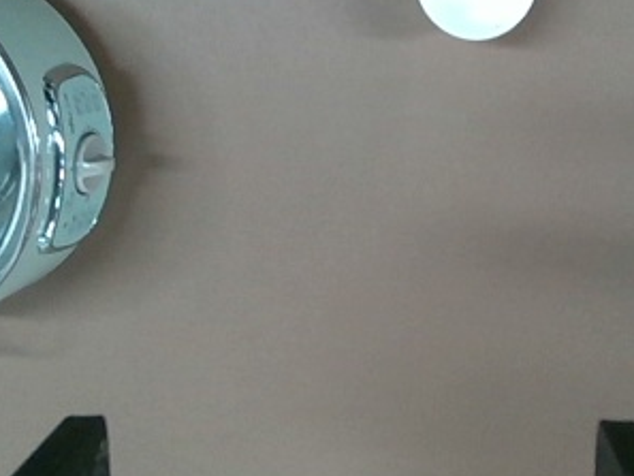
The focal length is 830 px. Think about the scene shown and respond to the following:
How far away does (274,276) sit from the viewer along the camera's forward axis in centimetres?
64.6

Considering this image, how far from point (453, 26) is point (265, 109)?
0.168 m

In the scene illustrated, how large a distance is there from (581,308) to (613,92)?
0.166 m

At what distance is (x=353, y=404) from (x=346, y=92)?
0.243 meters

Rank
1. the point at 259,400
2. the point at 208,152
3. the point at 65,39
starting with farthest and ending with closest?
the point at 259,400
the point at 208,152
the point at 65,39

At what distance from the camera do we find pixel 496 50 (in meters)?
0.585

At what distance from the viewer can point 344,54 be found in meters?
0.599

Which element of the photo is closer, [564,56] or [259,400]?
[564,56]

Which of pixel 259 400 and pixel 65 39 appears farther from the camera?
pixel 259 400

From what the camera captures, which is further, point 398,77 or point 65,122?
point 398,77

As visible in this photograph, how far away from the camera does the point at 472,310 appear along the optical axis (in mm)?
634

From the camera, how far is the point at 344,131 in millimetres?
613

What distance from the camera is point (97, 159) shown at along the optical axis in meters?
0.558

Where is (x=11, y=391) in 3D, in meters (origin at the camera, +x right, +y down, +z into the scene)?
(-0.239, 0.119, 0.695)

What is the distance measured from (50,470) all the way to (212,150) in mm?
502

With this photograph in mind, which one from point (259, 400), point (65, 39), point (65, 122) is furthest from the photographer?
point (259, 400)

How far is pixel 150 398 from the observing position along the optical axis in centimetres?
68.3

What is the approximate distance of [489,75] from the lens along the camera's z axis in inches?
23.23

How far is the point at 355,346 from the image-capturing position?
0.652 meters

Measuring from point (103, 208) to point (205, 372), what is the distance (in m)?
0.150

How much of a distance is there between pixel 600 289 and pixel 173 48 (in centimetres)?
36.8

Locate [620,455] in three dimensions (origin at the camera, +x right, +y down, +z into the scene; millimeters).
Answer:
(50, 36, 135)

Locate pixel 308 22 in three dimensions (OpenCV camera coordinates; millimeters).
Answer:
(-6, -158, 596)
